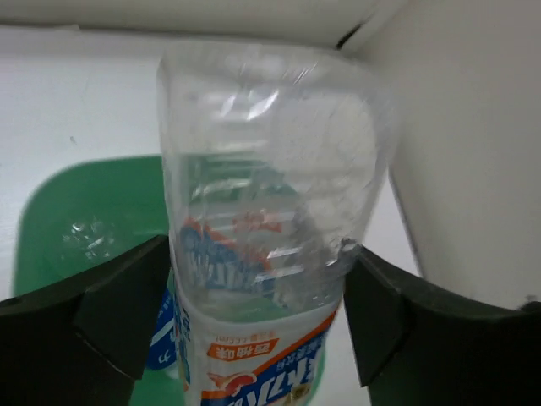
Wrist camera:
> how far away is the spot at <84, 125> from the camera in this shot
Use cm. Format: JSON
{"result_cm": 46.2}
> how far away is the spot at <441, 30> from the camera in this shot
Use cm. Format: JSON
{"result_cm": 62.3}
> how far away is the spot at <257, 45> from the camera in this shot
Use cm. Format: JSON
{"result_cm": 61.7}
